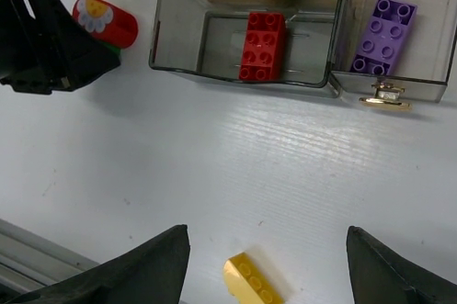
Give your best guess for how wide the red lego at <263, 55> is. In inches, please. Approx. 1.4 inches.
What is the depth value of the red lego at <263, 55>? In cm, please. Approx. 31.7 centimetres.
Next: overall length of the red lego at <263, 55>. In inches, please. Approx. 2.3 inches.
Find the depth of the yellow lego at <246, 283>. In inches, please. Approx. 12.7 inches.
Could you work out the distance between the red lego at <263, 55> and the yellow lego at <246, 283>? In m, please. Approx. 0.202 metres.
